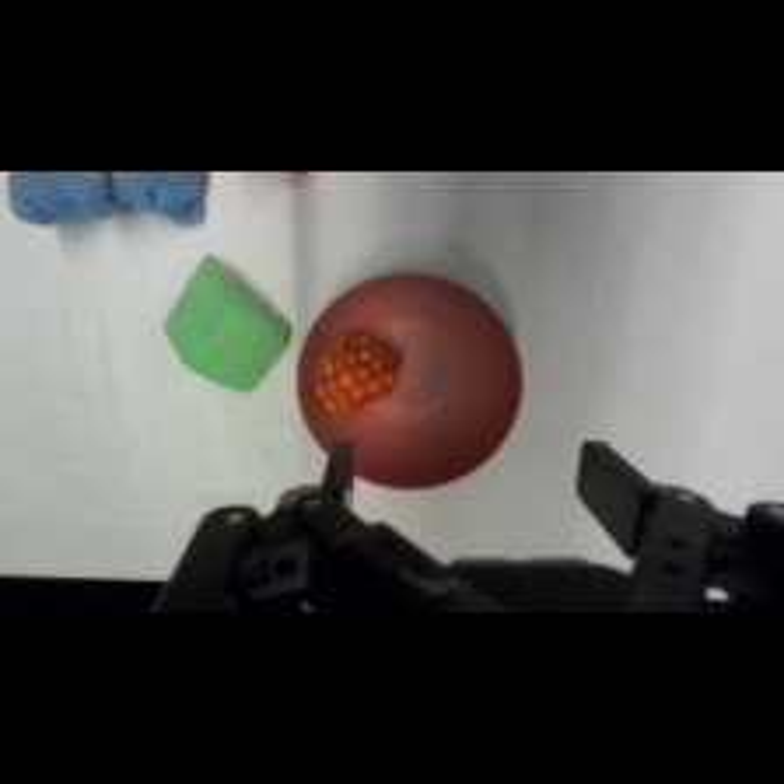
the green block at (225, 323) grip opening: 9.4 cm
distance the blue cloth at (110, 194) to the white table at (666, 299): 44.4 cm
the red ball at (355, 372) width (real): 6.7 cm
